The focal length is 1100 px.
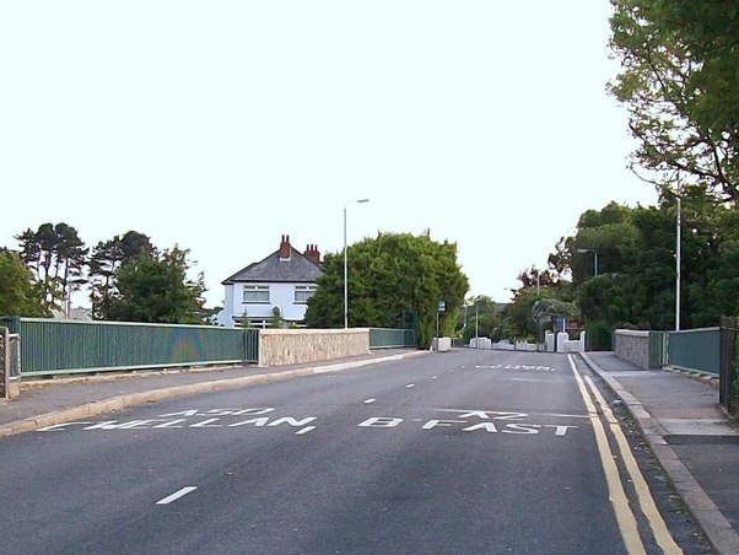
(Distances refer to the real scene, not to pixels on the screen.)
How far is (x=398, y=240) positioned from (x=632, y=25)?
56730mm

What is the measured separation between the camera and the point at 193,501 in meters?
10.3

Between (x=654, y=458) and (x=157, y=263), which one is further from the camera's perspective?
(x=157, y=263)

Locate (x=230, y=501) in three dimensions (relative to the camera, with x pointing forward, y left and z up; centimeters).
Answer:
(1027, 131, -210)

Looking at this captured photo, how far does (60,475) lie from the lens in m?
11.9

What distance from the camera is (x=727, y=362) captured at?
738 inches

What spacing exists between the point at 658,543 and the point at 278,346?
31.6 metres

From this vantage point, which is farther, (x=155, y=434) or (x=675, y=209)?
(x=675, y=209)

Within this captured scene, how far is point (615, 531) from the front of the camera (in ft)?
29.6

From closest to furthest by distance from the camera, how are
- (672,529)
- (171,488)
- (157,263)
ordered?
(672,529), (171,488), (157,263)

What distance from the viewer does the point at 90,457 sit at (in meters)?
13.5

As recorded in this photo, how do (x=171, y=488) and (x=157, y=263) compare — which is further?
(x=157, y=263)

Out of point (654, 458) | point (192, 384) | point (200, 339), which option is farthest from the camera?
point (200, 339)

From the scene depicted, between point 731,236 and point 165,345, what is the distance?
15.9 meters

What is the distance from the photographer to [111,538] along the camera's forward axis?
28.2ft

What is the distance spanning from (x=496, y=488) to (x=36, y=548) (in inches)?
189

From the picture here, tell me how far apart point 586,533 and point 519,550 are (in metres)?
0.93

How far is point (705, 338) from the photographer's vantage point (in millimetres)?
29282

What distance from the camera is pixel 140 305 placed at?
53152 millimetres

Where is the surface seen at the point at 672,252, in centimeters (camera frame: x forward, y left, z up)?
(6981, -1925, 160)

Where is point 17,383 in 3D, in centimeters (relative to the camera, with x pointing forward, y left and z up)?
(2207, 709, -214)

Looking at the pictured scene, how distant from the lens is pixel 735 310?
61760mm

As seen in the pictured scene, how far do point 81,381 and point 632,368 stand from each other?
22522 millimetres
